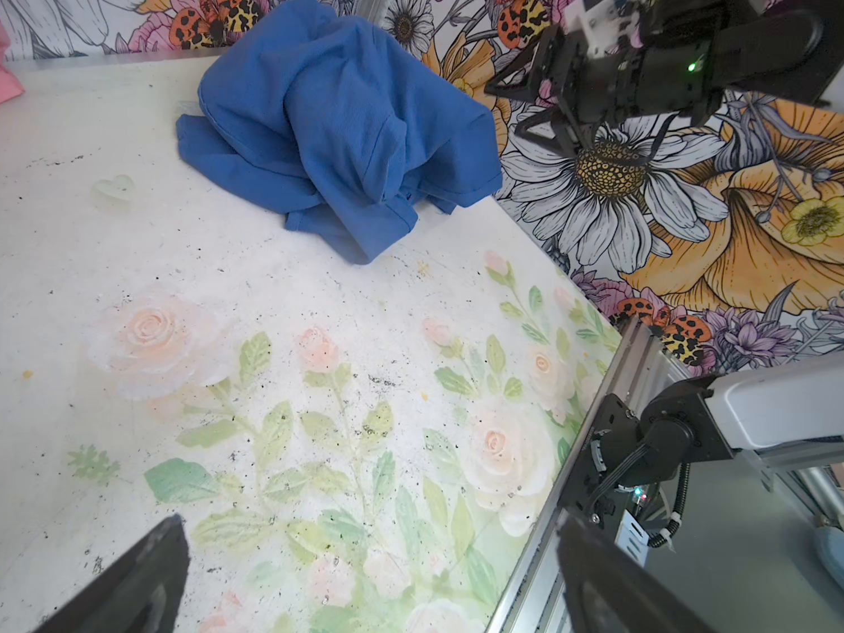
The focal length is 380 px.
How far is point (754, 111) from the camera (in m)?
0.487
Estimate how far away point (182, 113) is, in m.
0.467
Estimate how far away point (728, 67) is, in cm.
29.5
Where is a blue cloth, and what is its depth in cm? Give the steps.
Position in the image: (334, 132)
Endpoints: (289, 229), (403, 50)
Span in the image = sqrt((403 - 289)^2 + (229 - 50)^2) = 212 px
Actual span ≈ 24.7 cm
Distance = focal length * actual span / span in the image = 380 * 24.7 / 212 = 44.3 cm
